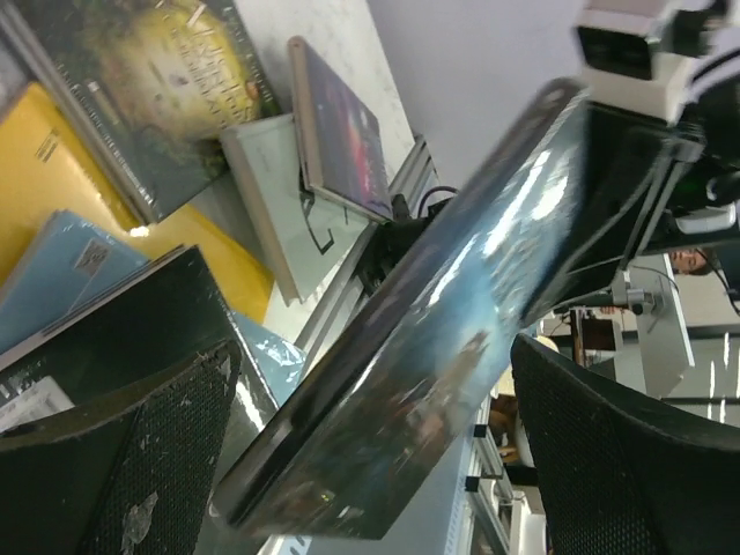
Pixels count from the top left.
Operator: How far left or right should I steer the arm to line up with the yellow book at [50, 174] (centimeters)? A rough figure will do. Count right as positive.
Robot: -18
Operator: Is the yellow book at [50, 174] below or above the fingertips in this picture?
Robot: above
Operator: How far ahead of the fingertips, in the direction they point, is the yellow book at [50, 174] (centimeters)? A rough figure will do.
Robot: 12
